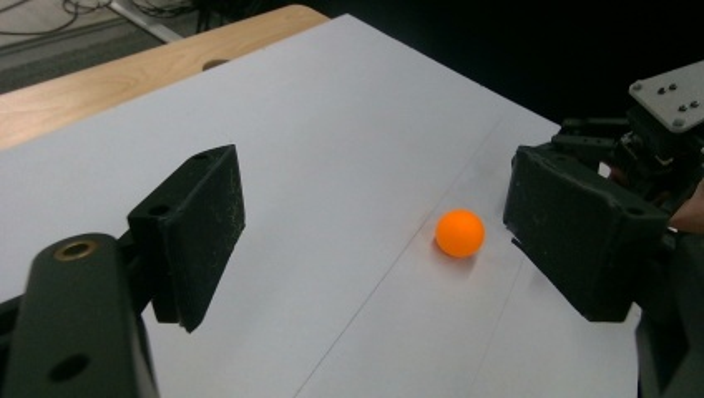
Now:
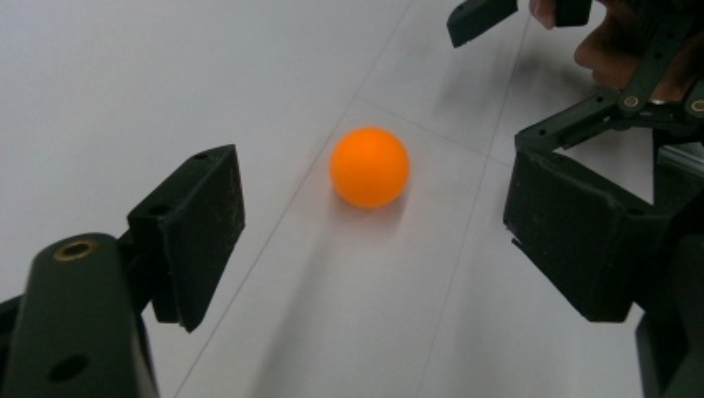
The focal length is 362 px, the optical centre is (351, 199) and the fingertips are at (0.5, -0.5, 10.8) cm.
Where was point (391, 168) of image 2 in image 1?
[473, 234]
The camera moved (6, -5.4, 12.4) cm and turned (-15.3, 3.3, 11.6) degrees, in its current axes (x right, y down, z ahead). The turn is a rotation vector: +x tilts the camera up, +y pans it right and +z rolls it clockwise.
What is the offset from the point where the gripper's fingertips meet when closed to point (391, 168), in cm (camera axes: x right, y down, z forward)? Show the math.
In image 1: (473, 234)
Lens distortion: small
Without the rotation = (473, 234) rotated by (15.3, -3.3, -11.6) degrees = (447, 114)
Disparity in x = 447 - 391 = 56 px
Pixels from centre = 447 - 351 = 96 px
Depth = (focal length * move right - pixels from centre * move ahead) / disparity = (362 * 6 - 96 * 12.4) / 56 = (2172 - 1190.4) / 56 = 981.6 / 56 = 17.5 cm
Right of the camera = (x - centre x) * depth / focal length = (391 - 351) * 17.5 / 362 = 1.9 cm
Down from the camera = (y - centre y) * depth / focal length = (168 - 199) * 17.5 / 362 = -1.5 cm
From the fingertips = (right, down, depth) - fingertips = (1.9, -1.5, 17.5) - (0.5, -0.5, 10.8) = (1.4, -1.0, 6.7) cm
Is that point where the fingertips would close? no
